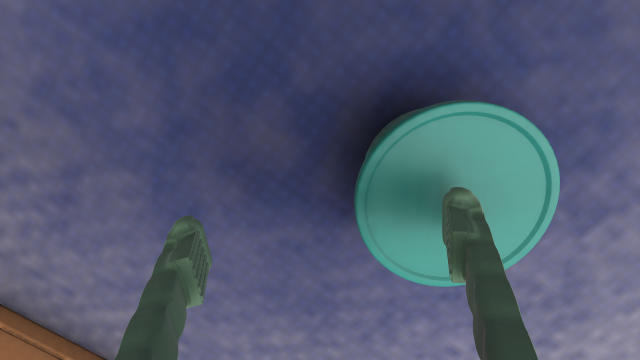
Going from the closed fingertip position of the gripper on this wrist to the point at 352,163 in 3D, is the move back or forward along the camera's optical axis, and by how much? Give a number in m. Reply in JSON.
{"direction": "forward", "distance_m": 0.065}

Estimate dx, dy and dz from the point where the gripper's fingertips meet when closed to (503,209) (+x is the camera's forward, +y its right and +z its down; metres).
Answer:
(0.011, 0.104, -0.009)

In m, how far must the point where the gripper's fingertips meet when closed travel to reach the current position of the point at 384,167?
0.05

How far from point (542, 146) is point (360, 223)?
10.5 centimetres

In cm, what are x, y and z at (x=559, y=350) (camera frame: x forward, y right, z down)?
(29.5, 21.9, 15.6)

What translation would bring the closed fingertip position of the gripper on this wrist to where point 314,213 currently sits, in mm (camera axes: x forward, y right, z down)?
(80, -6, 0)

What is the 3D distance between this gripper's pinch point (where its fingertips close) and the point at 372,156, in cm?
4.7

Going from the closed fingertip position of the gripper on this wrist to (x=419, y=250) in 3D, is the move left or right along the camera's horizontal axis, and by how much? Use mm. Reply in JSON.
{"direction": "right", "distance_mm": 59}

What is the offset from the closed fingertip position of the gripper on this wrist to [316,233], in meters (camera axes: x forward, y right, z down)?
(0.086, -0.004, 0.017)

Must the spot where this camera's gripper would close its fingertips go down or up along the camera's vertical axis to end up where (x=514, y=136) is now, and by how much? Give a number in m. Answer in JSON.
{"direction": "up", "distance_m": 0.049}

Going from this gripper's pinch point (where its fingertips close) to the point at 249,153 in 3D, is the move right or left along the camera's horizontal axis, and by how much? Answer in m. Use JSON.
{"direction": "left", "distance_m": 0.054}

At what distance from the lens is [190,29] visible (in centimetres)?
21.2

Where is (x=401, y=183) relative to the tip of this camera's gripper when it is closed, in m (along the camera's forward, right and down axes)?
(0.007, 0.045, -0.024)

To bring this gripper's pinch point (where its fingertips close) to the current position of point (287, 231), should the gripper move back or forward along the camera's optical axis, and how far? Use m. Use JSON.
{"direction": "forward", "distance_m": 0.086}

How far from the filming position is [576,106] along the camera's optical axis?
22.2 cm

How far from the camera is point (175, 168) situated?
0.803ft

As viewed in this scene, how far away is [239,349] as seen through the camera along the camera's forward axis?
0.30 metres

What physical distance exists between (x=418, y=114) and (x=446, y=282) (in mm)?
107

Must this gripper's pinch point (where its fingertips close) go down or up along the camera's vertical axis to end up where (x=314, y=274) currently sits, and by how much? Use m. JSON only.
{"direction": "down", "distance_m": 0.054}

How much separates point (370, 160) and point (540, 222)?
107 mm
